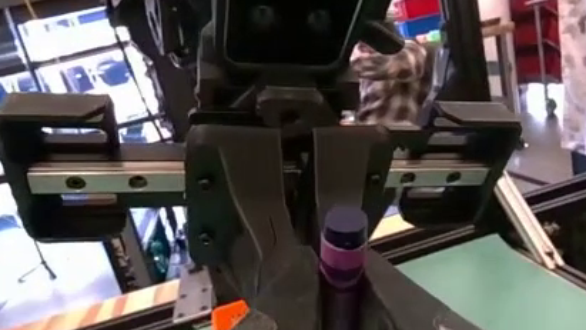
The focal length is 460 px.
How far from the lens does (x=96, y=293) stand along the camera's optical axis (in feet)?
9.021

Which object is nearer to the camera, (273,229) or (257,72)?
(273,229)

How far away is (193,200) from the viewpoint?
0.164 meters

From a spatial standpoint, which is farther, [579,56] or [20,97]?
[579,56]

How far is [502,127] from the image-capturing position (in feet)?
0.623

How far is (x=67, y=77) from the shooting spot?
143.68 inches

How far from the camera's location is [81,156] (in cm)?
17.1

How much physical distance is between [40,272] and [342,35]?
383.6cm

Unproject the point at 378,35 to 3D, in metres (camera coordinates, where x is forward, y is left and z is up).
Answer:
(0.183, -0.033, 0.050)

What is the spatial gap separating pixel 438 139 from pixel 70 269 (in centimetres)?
359.1

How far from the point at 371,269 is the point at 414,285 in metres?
0.011

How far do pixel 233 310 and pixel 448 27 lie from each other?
0.414 meters

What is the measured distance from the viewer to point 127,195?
0.177 metres

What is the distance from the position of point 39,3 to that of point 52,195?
13.326ft

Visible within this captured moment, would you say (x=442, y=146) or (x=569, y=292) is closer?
(x=442, y=146)

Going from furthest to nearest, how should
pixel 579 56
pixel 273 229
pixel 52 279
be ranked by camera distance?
1. pixel 52 279
2. pixel 579 56
3. pixel 273 229

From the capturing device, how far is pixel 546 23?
3.822 meters

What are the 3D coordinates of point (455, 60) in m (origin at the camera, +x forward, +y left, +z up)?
(0.560, -0.195, 0.124)

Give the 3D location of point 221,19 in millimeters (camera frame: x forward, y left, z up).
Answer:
(165, 25, 51)

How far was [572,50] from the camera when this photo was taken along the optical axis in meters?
2.201

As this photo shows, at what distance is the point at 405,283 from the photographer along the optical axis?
84 mm

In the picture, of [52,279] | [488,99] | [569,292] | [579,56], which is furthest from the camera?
[52,279]

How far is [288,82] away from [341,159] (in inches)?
1.70
